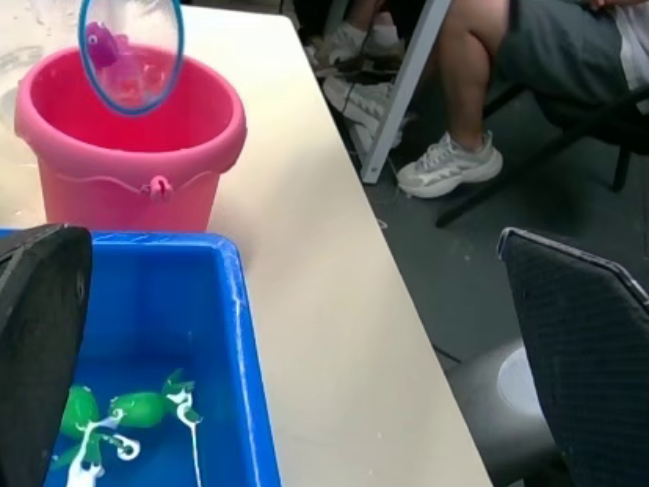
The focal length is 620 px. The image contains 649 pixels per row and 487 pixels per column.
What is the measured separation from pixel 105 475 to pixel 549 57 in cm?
121.6

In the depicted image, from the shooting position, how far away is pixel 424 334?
36.5 cm

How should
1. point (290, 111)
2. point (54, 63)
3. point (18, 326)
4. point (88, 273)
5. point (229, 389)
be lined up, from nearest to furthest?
1. point (18, 326)
2. point (88, 273)
3. point (229, 389)
4. point (54, 63)
5. point (290, 111)

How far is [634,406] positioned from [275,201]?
0.361 m

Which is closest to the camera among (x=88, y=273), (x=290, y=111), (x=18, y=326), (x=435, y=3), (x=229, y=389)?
(x=18, y=326)

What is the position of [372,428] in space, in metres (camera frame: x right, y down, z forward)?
(0.023, 0.091, 0.304)

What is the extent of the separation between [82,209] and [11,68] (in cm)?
18.0

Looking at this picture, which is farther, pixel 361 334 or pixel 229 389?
pixel 361 334

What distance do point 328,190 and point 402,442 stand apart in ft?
0.660

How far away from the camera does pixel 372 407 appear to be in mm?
313

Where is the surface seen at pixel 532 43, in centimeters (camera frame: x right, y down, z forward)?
(39.4, -38.3, 124.1)

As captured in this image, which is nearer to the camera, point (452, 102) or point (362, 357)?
point (362, 357)

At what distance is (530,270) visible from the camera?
95 millimetres

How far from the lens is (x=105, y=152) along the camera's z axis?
0.836ft

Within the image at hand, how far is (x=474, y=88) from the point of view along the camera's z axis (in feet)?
4.433

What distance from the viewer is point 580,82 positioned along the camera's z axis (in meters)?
1.245

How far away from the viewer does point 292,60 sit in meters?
0.584

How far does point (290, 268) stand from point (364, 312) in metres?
0.052

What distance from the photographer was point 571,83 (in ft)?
4.102

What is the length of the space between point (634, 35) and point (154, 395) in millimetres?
1220

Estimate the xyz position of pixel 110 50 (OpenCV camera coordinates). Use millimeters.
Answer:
(-107, -97, 305)

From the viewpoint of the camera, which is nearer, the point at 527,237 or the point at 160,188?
the point at 527,237

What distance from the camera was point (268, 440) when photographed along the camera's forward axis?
19.4 centimetres
